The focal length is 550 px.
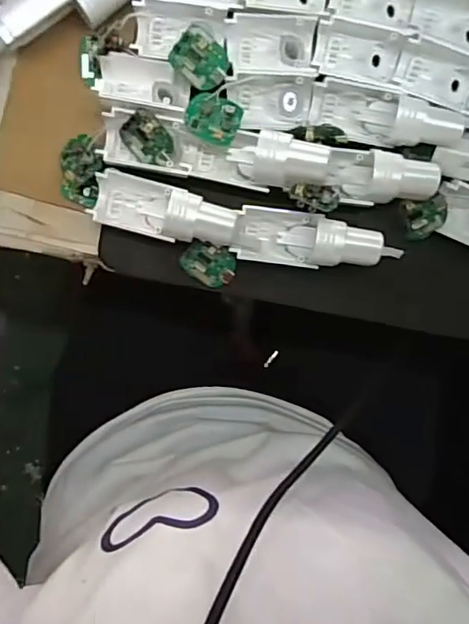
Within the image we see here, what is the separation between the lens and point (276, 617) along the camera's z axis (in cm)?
25.5

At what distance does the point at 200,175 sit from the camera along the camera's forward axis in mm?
353

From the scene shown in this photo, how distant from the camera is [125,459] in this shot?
17.03 inches

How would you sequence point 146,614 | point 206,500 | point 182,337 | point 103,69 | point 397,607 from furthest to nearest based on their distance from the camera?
point 182,337
point 103,69
point 206,500
point 397,607
point 146,614

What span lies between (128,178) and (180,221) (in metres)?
0.05

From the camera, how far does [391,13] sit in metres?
0.36

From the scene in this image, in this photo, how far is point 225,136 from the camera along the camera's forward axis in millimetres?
341

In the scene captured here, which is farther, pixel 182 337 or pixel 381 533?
pixel 182 337

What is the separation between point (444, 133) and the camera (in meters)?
0.34

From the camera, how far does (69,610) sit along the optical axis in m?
0.25

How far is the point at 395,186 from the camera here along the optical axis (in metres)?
0.34

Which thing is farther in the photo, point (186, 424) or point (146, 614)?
point (186, 424)

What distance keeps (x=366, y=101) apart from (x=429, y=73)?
5.2 cm

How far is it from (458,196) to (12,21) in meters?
0.30

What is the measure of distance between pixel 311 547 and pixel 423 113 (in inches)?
10.19

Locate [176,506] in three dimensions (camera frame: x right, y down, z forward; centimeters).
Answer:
(-3.2, 10.8, 30.2)

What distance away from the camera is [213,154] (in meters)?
0.36

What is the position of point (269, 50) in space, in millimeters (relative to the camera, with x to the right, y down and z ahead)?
(23, -171, 360)

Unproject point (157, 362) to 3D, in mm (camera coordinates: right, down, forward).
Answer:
(-97, 63, 685)

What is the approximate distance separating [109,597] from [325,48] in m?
0.34

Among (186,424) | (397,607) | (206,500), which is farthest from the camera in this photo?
(186,424)

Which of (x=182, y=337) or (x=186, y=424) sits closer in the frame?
(x=186, y=424)

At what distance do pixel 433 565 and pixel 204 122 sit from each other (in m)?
0.29
